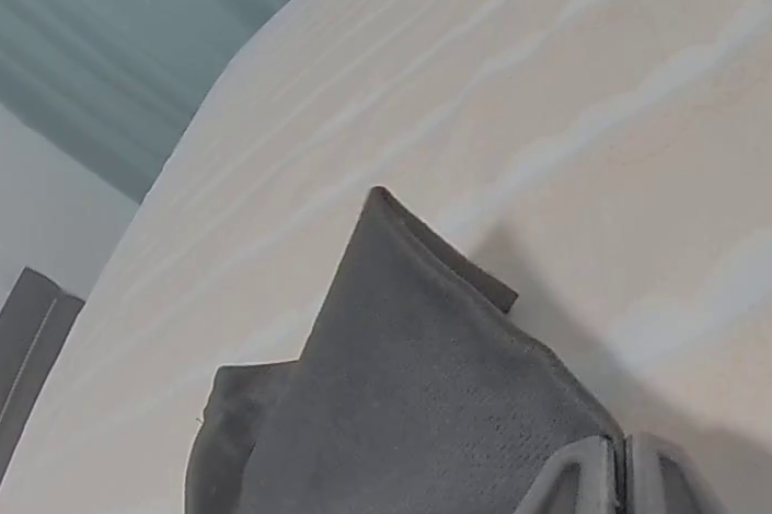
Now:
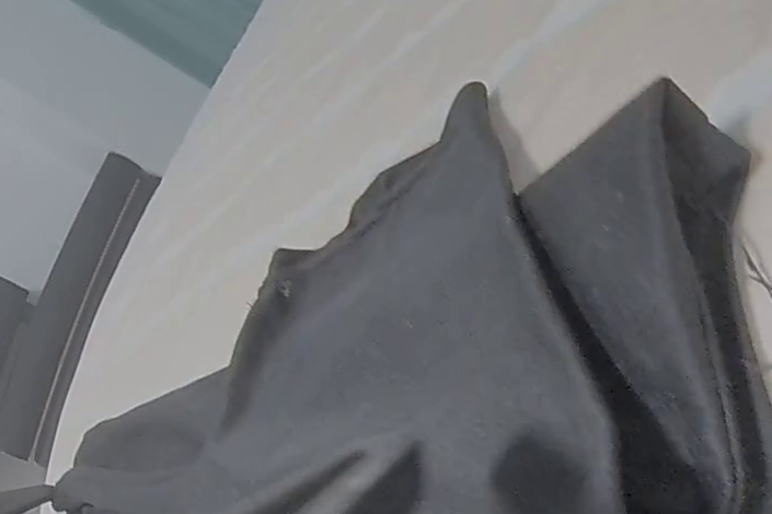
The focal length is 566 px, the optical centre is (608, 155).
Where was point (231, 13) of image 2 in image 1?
[162, 124]
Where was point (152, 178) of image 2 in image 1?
[73, 298]
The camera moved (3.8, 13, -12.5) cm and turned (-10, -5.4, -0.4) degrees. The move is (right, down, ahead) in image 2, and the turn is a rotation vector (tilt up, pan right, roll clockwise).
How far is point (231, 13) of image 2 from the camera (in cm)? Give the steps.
In image 1: (162, 124)
Lens distortion: too large to triangulate
Depth: about 200.8 cm
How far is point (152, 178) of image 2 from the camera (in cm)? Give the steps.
In image 1: (73, 298)
Lens distortion: too large to triangulate
Depth: about 193.3 cm
